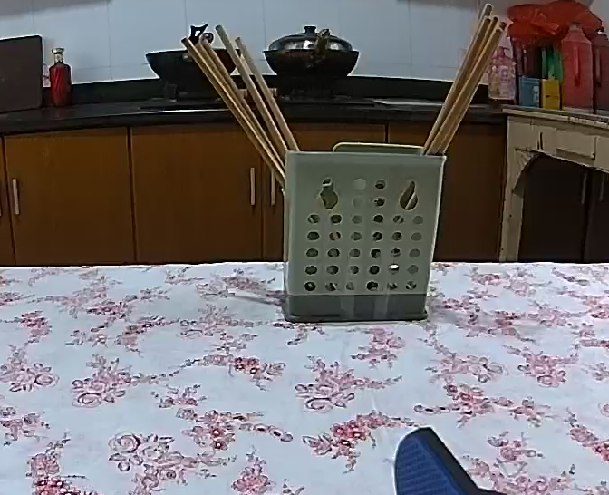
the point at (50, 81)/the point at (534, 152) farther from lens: the point at (50, 81)
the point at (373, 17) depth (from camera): 2.14 meters
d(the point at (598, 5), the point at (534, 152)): 1.20 meters
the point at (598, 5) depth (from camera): 2.11 meters
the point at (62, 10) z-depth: 1.90 meters
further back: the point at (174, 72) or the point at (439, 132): the point at (174, 72)
